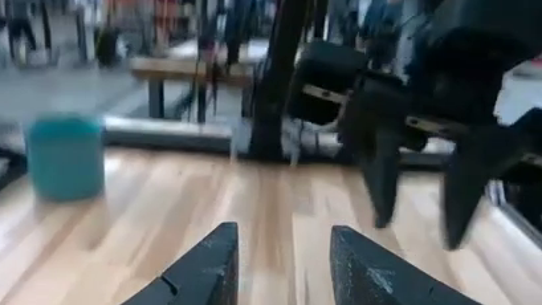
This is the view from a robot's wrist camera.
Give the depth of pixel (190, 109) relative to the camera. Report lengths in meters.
2.227 meters
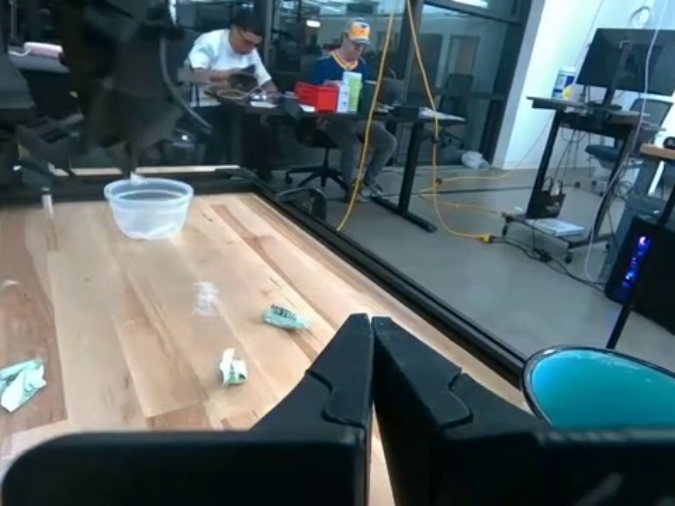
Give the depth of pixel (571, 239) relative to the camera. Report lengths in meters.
3.155 meters
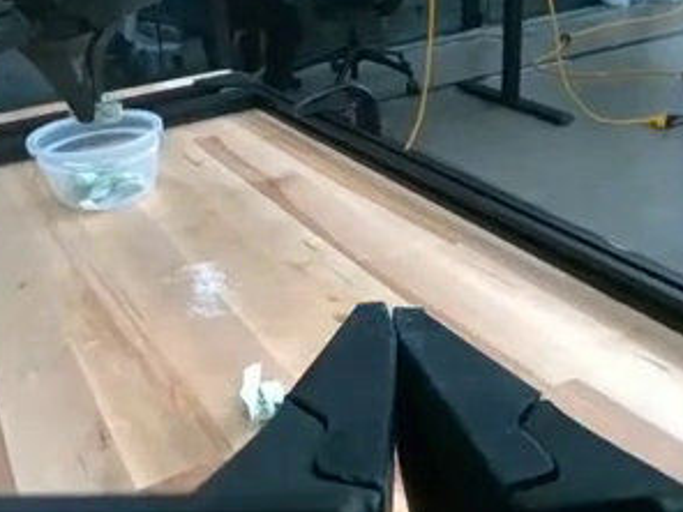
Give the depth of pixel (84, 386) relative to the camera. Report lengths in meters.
0.387 meters
